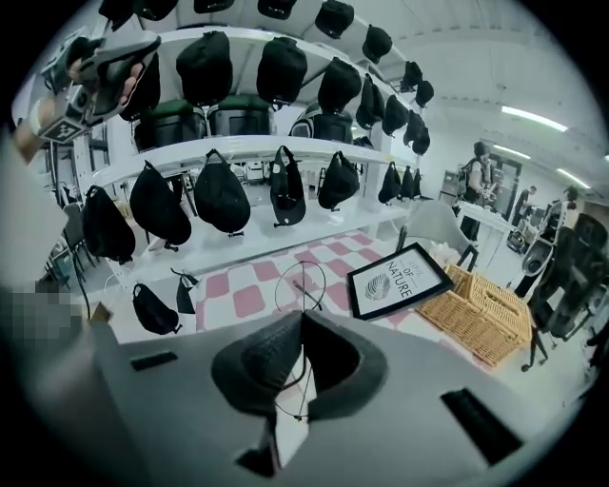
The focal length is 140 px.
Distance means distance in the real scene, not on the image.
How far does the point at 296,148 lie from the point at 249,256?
432 millimetres

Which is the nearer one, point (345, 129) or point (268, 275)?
point (268, 275)

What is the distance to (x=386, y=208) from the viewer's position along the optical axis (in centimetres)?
112.4

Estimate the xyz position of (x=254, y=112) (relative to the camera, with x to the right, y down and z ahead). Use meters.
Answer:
(-0.210, -0.549, 0.475)

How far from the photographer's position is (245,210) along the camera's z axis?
41.1 cm

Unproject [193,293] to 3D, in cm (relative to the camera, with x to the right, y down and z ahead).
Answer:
(-29.2, 14.0, 31.5)

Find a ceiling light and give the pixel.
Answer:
[533, 118]

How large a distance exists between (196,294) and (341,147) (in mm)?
734

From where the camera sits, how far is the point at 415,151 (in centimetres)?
86.3

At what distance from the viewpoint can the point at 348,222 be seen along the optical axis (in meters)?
0.781

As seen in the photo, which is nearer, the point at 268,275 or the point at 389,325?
the point at 389,325

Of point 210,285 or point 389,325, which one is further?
point 210,285

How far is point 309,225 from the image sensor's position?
0.711 m

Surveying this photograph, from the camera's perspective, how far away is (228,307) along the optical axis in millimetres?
292

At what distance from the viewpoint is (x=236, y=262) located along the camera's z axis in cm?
51.6

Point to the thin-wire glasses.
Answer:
(303, 288)

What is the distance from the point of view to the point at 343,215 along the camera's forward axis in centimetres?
89.2

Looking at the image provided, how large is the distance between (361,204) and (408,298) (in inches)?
44.66

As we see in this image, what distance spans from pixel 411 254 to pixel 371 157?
1.966ft
